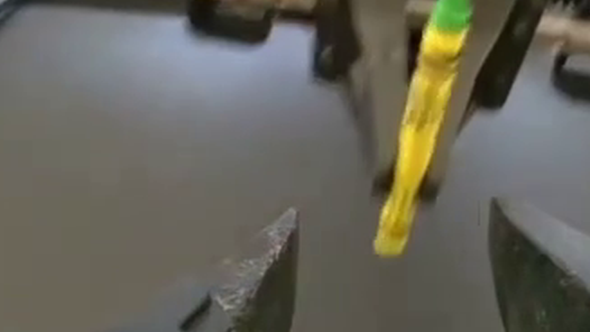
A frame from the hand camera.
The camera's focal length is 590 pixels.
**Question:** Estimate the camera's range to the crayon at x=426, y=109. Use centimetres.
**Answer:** 13.8

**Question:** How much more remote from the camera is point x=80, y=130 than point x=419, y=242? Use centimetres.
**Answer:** 8.8

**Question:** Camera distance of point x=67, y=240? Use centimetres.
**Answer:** 31.1

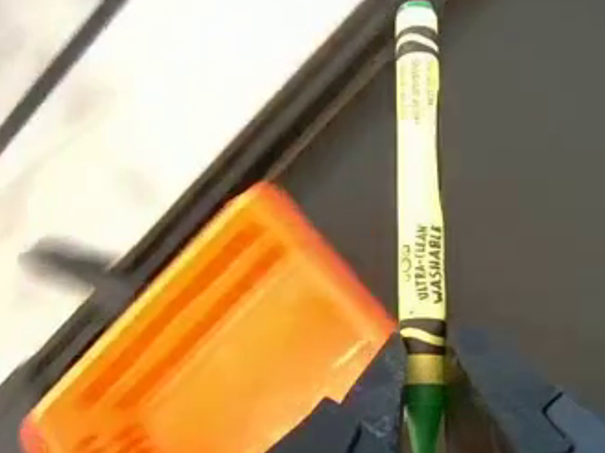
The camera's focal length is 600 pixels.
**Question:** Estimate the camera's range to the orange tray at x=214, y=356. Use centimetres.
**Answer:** 30.1

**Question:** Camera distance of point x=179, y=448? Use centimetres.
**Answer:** 29.9

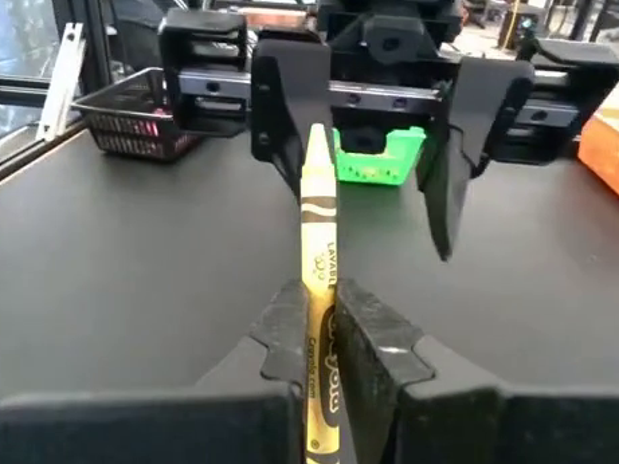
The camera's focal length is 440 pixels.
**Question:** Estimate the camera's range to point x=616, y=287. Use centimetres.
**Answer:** 31.1

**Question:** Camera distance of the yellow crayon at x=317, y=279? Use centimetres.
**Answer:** 10.2

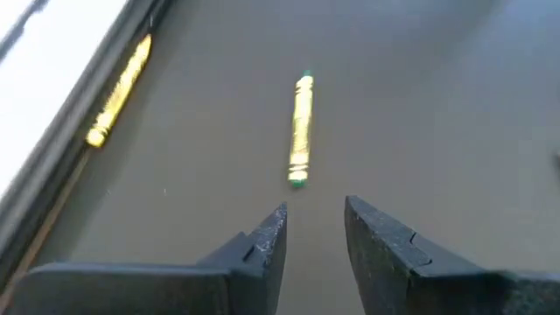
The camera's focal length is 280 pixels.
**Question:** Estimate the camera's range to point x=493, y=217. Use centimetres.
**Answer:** 18.6

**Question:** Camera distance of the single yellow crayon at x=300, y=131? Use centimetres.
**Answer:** 19.8

